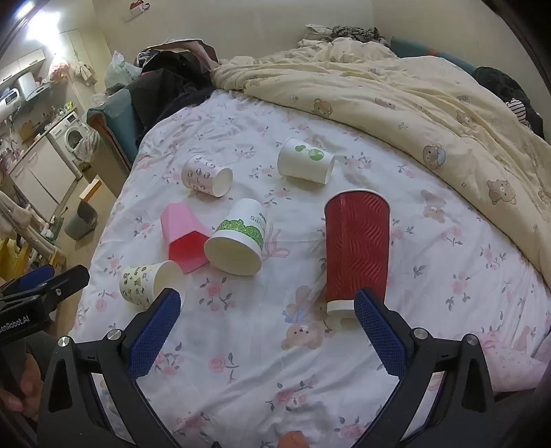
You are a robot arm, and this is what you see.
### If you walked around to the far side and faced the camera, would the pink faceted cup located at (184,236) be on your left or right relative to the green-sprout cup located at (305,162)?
Right

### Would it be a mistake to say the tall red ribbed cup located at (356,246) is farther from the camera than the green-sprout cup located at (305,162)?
Yes

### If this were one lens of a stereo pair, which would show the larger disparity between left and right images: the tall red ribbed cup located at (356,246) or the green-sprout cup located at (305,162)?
The tall red ribbed cup

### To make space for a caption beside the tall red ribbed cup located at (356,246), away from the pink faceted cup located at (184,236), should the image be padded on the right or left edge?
Right

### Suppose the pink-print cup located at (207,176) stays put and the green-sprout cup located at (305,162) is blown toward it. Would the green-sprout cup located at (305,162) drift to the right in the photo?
No

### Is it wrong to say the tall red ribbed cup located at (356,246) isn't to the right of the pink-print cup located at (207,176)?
Yes

